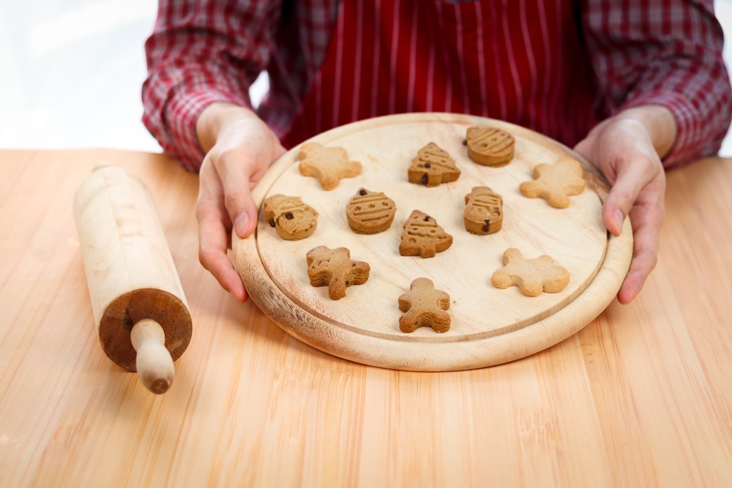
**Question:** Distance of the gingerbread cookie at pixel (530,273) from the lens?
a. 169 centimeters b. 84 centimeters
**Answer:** b. 84 centimeters

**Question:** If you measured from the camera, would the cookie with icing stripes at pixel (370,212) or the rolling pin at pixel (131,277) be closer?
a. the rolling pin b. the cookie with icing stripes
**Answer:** a. the rolling pin

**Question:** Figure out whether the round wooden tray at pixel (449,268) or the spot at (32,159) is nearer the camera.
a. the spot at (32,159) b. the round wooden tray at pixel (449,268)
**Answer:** b. the round wooden tray at pixel (449,268)

